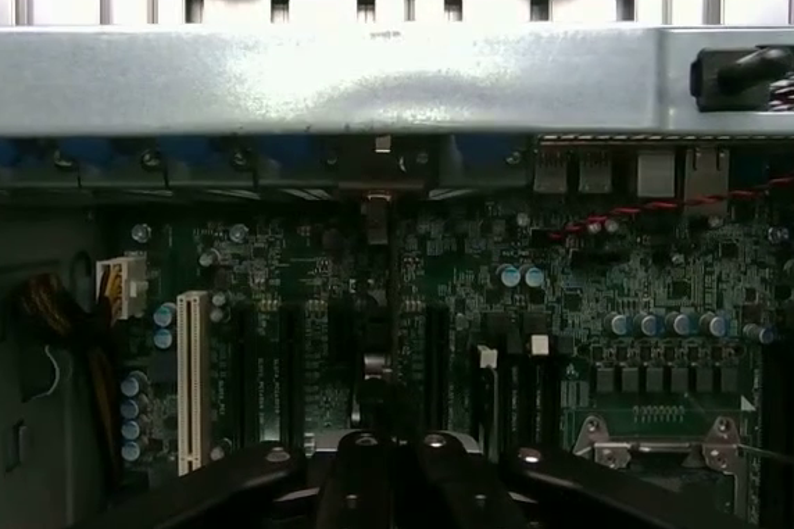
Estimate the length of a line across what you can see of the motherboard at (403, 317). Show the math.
Physical size ≈ 26.3 cm
Edges: (147, 302), (774, 339)
Size in the image = sqrt((774 - 147)^2 + (339 - 302)^2) = 628 px
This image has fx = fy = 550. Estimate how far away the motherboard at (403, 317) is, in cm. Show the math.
Distance = focal length * physical size / size in the image = 550 * 26.3 / 628 = 23.0 cm
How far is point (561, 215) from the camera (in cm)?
22.8
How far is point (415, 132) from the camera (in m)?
0.08
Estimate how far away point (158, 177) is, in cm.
12.4
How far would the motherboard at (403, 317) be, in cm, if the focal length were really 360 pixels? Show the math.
Distance = focal length * physical size / size in the image = 360 * 26.3 / 628 = 15.1 cm
